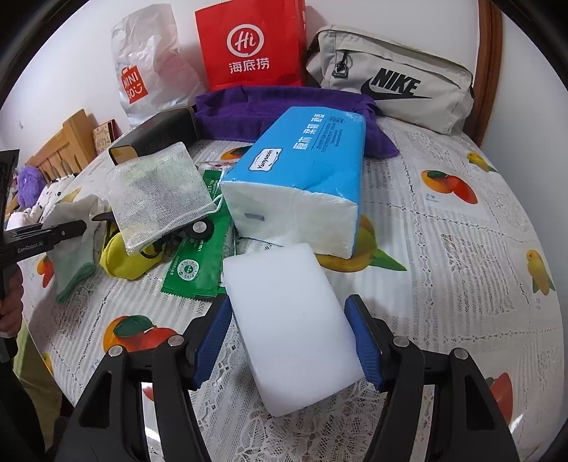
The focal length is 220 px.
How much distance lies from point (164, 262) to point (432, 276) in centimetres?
21.0

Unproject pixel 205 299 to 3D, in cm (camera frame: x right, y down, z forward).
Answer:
(-5.5, 3.9, 13.4)

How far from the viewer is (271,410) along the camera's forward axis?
0.072 meters

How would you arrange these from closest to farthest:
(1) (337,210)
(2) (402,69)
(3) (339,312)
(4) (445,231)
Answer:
(3) (339,312) → (1) (337,210) → (4) (445,231) → (2) (402,69)

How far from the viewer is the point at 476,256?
14.4cm

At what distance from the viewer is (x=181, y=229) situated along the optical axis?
150 millimetres

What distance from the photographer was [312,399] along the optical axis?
2.94 inches

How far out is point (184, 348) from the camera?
6.6 centimetres

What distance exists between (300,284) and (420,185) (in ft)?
0.631

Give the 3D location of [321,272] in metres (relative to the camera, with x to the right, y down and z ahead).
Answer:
(0.017, 0.016, 0.109)

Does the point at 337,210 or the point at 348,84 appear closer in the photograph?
the point at 337,210

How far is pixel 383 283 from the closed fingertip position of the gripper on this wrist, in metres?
0.065

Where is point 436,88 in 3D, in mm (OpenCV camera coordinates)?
(282, -291, 266)

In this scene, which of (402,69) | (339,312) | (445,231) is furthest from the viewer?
(402,69)

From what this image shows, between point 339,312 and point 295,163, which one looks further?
point 295,163

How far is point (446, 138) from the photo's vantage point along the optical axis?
0.309 metres

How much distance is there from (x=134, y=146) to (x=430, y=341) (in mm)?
338

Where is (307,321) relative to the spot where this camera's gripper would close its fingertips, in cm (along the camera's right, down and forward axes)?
(0.8, -0.1, -3.6)

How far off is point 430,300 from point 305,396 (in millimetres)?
108

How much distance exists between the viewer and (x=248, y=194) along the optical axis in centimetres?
13.0

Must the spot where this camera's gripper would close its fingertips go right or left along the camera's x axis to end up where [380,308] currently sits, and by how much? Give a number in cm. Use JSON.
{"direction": "right", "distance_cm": 5.8}

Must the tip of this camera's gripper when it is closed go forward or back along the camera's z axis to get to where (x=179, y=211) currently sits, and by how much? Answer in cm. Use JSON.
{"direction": "forward", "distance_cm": 2.0}

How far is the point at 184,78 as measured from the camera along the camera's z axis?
0.366m

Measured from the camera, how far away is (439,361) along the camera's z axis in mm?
59

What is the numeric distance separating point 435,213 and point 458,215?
3.3 cm

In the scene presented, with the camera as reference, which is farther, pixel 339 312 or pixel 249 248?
pixel 249 248

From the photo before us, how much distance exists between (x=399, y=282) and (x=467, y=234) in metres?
0.106
